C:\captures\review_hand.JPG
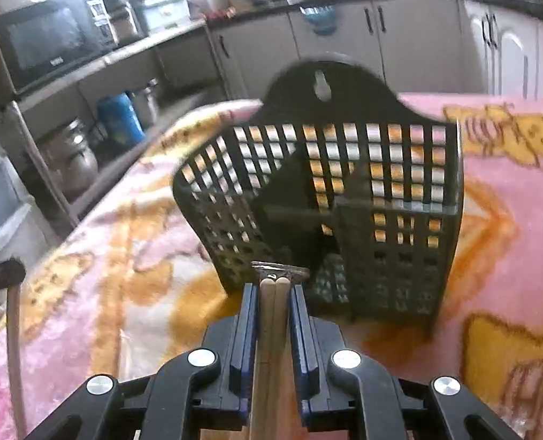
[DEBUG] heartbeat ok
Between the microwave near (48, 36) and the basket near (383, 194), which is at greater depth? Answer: microwave
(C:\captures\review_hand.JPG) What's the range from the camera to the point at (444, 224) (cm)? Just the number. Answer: 13.9
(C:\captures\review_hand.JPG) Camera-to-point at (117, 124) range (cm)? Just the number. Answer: 104.0
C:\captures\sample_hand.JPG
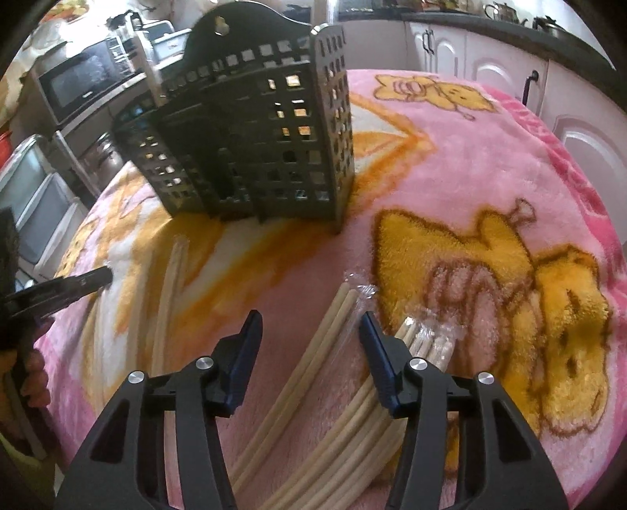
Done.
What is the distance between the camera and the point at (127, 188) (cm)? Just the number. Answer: 29.3
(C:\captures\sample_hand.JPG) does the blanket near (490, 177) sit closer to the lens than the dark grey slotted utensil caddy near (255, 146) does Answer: No.
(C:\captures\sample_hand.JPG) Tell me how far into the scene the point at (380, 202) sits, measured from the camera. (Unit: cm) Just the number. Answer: 16.3
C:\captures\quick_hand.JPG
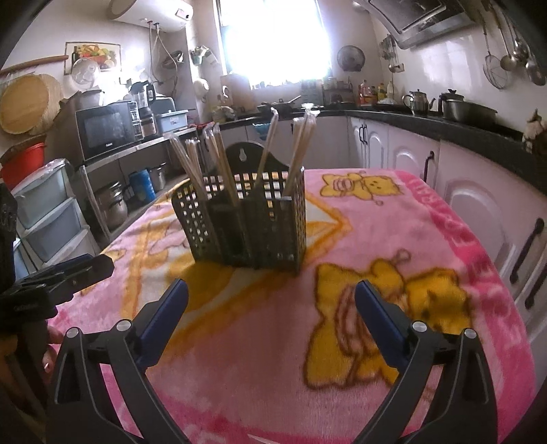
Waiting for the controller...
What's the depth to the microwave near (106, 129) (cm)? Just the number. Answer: 73.5
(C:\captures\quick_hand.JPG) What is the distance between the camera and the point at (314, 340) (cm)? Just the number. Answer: 18.2
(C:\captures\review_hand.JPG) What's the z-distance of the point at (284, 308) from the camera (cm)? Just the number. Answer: 11.5
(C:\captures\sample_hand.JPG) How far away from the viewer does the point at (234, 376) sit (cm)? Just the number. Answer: 7.5
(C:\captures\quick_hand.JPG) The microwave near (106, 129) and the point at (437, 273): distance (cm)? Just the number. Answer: 130.4
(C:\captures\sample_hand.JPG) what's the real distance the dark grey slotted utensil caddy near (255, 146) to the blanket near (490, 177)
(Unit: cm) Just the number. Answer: 19.0
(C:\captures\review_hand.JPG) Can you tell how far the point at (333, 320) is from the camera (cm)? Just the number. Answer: 22.8
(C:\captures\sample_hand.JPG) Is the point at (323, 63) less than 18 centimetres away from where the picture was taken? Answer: Yes.
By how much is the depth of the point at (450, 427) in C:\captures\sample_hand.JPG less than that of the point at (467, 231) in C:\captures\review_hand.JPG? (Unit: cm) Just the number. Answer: 17.3
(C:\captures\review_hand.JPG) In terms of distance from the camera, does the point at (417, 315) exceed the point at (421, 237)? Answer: Yes.
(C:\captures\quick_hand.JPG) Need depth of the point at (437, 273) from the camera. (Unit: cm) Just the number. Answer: 21.0
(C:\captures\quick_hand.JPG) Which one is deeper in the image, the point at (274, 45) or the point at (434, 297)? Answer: point at (274, 45)
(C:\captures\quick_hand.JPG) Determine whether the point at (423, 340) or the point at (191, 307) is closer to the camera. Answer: point at (423, 340)
